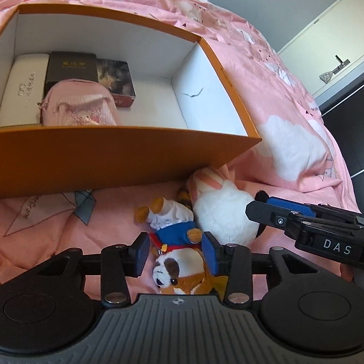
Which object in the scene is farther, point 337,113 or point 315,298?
point 337,113

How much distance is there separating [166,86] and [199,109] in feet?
0.307

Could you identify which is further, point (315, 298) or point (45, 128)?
point (45, 128)

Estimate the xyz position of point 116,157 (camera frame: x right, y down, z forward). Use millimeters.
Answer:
(-56, -21, 172)

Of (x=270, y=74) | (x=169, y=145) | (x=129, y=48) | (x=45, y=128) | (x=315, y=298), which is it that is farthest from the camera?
(x=270, y=74)

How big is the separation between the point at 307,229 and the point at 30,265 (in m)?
0.243

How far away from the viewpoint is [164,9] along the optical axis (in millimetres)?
481

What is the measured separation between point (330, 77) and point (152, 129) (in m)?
2.388

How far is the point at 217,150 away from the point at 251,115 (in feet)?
0.469

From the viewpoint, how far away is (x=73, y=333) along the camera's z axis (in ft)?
0.129

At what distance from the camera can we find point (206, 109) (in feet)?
1.015

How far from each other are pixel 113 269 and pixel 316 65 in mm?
2591

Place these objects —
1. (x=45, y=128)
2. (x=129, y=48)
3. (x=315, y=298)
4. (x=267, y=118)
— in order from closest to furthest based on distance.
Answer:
(x=315, y=298) < (x=45, y=128) < (x=129, y=48) < (x=267, y=118)

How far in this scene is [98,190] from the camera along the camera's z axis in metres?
0.230

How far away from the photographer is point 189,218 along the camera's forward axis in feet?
0.727

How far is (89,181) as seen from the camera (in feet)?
0.657

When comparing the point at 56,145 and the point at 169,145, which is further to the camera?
the point at 169,145

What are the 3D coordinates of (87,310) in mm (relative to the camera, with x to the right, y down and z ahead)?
(-28, 38, 49)

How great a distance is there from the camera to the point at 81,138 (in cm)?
13.1

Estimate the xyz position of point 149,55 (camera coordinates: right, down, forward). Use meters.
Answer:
(-0.053, -0.215, 0.305)

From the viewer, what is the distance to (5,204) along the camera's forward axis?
0.518 feet

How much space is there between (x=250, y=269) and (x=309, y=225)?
7.3cm

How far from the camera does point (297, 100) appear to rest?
0.665m
